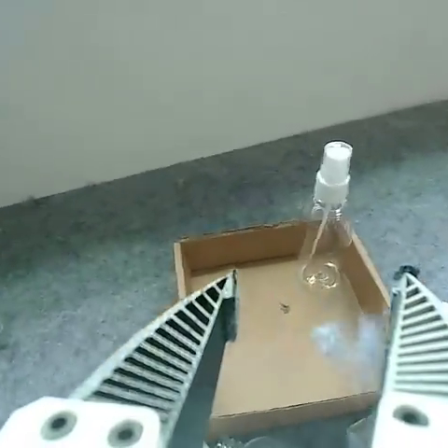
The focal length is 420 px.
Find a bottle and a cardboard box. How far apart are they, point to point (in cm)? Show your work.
Bottle: pixel (328, 237), depth ≈ 33.4 cm
Cardboard box: pixel (278, 380), depth ≈ 30.4 cm
Offset across the image ≈ 11.0 cm
Depth offset = 33.4 - 30.4 = 3.0 cm
Total distance = √(offset across the image² + depth offset²) = √(11.0² + 3.0²) = 11.4 cm
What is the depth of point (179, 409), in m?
0.085
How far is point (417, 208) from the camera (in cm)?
42.3
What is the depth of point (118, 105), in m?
0.433
